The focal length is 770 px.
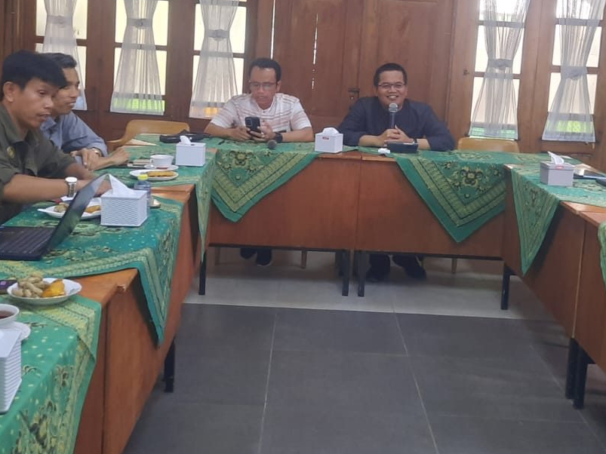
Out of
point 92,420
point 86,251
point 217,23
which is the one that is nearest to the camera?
point 92,420

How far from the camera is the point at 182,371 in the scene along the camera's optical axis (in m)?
3.52

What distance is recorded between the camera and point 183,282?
3.45 meters

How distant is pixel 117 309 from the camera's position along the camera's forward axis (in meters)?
2.19

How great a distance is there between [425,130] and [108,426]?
3.51 metres

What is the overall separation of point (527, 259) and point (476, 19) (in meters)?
3.07

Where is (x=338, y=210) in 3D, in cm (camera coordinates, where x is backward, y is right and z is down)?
(-458, 21, -11)

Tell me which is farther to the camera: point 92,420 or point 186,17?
point 186,17

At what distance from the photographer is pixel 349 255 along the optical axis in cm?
471

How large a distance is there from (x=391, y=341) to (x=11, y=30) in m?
4.24

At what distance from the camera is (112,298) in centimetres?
209

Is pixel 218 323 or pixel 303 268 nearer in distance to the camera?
pixel 218 323

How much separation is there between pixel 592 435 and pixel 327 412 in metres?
1.05

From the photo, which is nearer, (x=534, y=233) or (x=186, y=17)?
(x=534, y=233)

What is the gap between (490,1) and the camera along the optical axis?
6.35 m

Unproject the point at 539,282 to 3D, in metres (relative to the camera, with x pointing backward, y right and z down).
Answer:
(-4.02, 1.23, 0.28)

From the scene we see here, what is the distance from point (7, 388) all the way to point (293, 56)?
5370 millimetres

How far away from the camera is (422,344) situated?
13.0 feet

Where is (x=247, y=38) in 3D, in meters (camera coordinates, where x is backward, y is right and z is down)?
(-6.46, -0.48, -1.61)

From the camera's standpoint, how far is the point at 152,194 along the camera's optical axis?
324cm

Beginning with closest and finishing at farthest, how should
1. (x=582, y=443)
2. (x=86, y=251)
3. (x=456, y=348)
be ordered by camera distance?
(x=86, y=251), (x=582, y=443), (x=456, y=348)

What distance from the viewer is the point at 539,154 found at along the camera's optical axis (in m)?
5.20

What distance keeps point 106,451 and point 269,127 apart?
298 cm
